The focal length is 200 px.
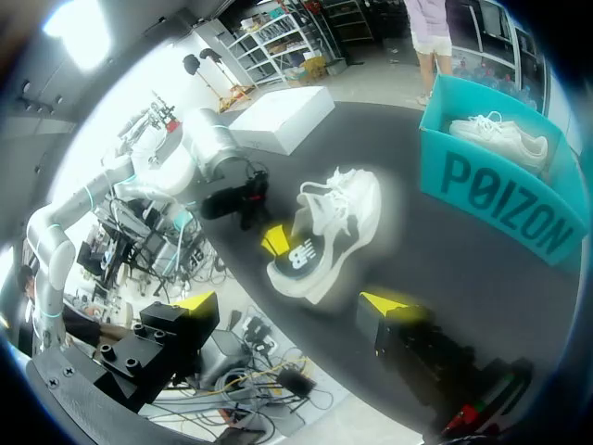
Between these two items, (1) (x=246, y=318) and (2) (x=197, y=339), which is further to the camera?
(1) (x=246, y=318)

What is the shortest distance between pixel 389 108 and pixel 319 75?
2981 mm

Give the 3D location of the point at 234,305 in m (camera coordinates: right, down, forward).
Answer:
(-0.414, 0.605, 1.346)

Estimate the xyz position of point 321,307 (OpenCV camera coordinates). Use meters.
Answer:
(0.059, 0.151, 0.335)

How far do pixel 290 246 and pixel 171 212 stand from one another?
3122 millimetres

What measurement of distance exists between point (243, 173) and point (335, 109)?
0.518 m

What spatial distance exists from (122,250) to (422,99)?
484.2 cm

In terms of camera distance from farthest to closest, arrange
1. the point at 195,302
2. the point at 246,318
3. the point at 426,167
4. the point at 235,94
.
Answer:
the point at 235,94 → the point at 246,318 → the point at 426,167 → the point at 195,302

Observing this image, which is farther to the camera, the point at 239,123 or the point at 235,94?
the point at 235,94

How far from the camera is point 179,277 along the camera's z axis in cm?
179.1

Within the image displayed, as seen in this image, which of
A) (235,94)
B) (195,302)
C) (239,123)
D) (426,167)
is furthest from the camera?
(235,94)

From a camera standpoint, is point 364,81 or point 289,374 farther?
point 364,81

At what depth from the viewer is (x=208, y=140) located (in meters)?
0.324

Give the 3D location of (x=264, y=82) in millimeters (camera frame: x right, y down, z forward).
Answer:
(-647, -3620, 4009)

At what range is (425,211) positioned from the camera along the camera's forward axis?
31.7cm

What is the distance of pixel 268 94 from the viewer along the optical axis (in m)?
0.762

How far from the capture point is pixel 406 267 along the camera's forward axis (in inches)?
11.55

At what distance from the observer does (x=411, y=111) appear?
0.446 meters

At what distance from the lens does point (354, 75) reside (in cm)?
227.6

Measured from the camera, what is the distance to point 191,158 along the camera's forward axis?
1.193 feet

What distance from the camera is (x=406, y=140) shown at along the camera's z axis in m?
0.413

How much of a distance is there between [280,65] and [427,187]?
451.8 cm

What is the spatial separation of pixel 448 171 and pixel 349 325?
0.318 m
